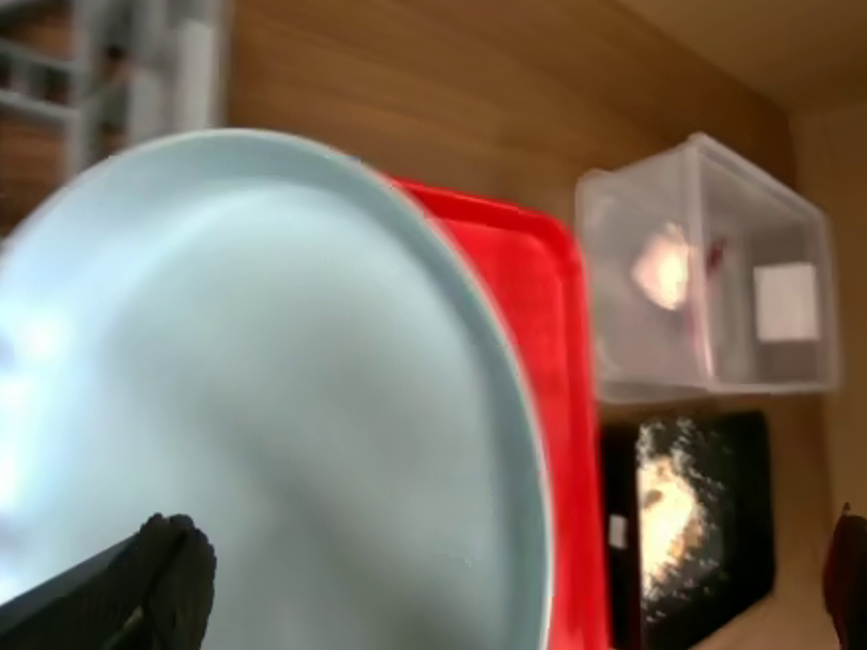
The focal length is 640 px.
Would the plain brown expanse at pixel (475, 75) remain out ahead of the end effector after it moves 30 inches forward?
no
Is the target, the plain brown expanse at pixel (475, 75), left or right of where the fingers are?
left
